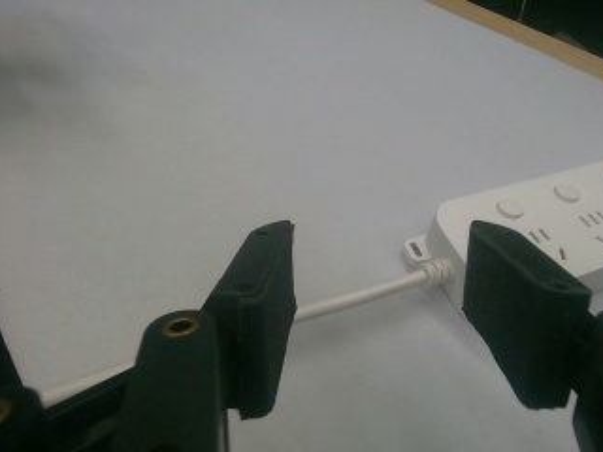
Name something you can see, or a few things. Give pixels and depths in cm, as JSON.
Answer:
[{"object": "white power strip", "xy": [596, 226], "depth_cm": 20.8}]

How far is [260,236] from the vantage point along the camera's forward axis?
9.7 centimetres

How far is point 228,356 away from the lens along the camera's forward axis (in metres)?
0.074

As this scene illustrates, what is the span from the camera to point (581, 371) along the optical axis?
0.067m

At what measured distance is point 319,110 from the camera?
13.11 inches

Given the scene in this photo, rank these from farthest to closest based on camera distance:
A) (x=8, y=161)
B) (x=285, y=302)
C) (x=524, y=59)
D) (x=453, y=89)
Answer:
(x=524, y=59) → (x=453, y=89) → (x=8, y=161) → (x=285, y=302)

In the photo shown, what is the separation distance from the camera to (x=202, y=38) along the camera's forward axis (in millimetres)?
414

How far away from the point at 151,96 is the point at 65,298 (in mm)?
190

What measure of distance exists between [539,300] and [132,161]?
27.9 centimetres

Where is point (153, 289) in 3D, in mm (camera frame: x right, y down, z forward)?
(-78, 34, 225)

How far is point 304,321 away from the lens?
0.191 meters

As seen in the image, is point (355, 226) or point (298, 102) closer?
point (355, 226)

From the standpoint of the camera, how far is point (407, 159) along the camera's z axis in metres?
0.293

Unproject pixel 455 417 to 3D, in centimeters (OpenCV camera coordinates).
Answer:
(6.9, 8.6, 17.7)

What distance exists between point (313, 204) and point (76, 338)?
0.482 feet

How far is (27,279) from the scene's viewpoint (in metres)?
0.229

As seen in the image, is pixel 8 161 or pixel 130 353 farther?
pixel 8 161

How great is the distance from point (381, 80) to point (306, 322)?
248mm
